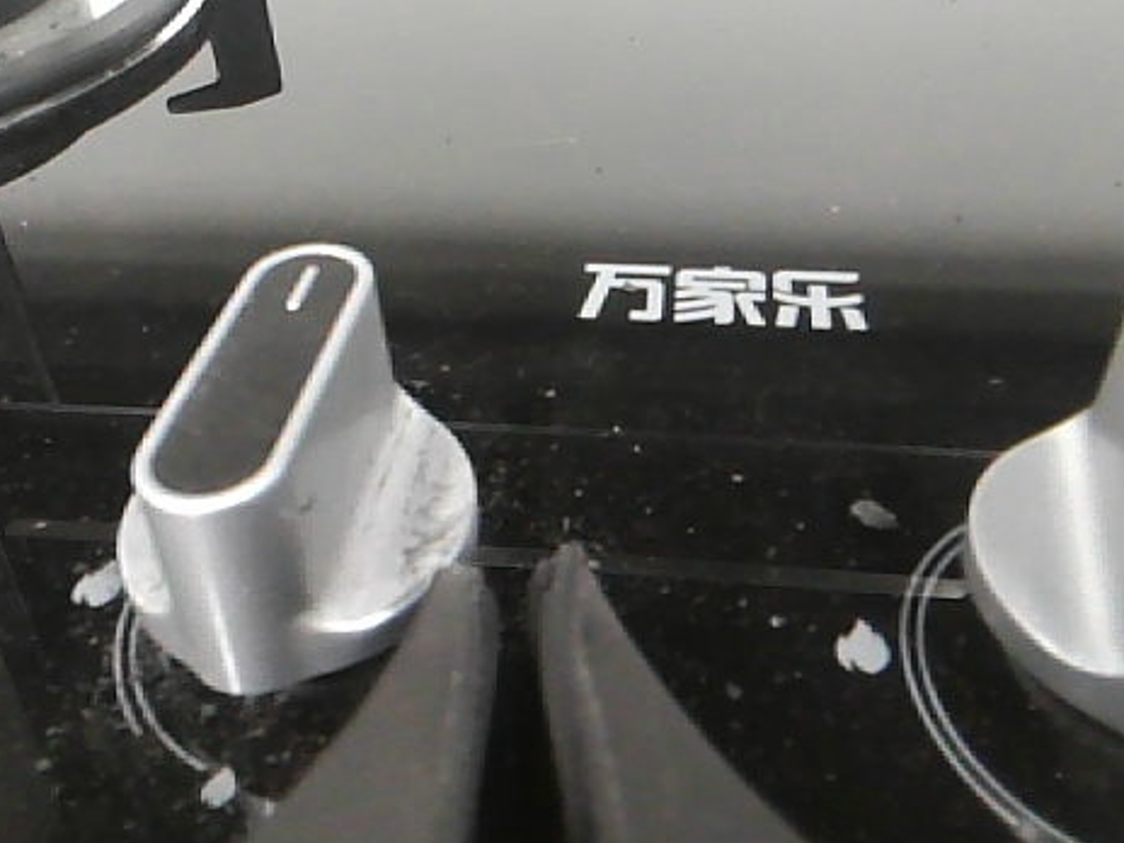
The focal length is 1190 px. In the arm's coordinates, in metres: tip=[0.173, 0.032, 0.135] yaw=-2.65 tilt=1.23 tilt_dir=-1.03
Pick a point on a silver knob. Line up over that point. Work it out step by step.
Silver knob: at (282, 471)
Spot straight below the gripper: (535, 809)
Gap right in the image ≈ -0.022 m
Gap up in the image ≈ 0.015 m
Image right, in the arm's axes = (cos(yaw), sin(yaw)) = (cos(-2.65), sin(-2.65)) = (-0.882, -0.472)
Image up, in the arm's axes = (-sin(yaw), cos(yaw)) = (0.472, -0.882)
Move = gap right * image right + gap up * image up = -0.022 * (-0.882, -0.472) + 0.015 * (0.472, -0.882) = (0.026, -0.003) m
New position = tip + move = (0.173, 0.032) + (0.026, -0.003) = (0.199, 0.029) m
Distance to move = sqrt(0.026^2 + (-0.003)^2) = 0.026 m
Lined up to begin with (within 0.02 m)? 0.026 >= 0.02, so no
